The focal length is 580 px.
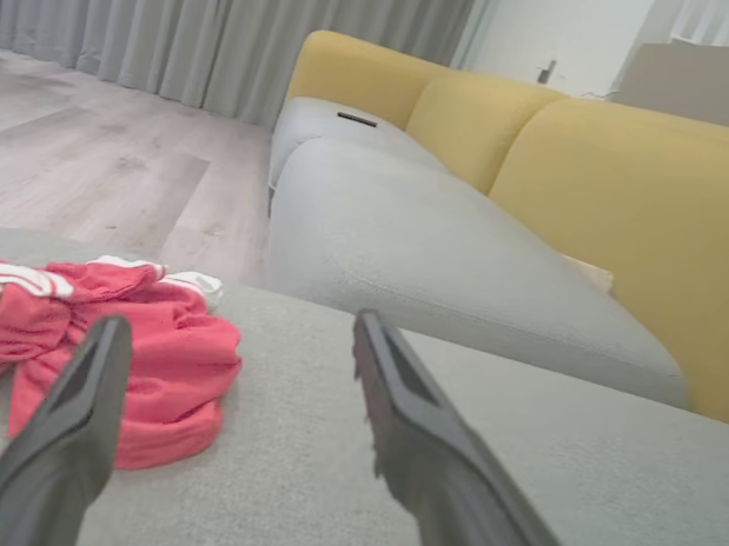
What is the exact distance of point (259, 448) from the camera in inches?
12.20

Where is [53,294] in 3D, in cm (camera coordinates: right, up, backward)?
(-16.1, -1.1, -27.5)

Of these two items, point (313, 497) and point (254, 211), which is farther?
point (254, 211)

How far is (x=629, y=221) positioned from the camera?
1.22 m

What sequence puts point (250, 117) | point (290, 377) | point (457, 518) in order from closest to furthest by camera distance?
1. point (457, 518)
2. point (290, 377)
3. point (250, 117)

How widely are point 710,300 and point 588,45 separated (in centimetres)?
158.0

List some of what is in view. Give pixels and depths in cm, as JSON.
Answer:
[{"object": "yellow backrest", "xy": [721, 255], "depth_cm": 99.0}]

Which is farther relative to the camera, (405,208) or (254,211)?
(254,211)

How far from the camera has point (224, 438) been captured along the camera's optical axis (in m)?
0.31

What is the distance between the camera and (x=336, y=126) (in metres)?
1.99

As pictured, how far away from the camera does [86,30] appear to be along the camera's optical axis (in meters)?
3.45

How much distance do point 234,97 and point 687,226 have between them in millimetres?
3226

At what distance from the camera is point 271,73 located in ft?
12.36

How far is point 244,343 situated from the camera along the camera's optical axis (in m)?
0.41

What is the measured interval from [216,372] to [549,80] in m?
2.46

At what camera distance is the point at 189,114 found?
3295mm

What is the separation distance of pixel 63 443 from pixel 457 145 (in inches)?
88.09

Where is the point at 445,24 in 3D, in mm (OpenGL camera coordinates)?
(499, 1582, -3843)
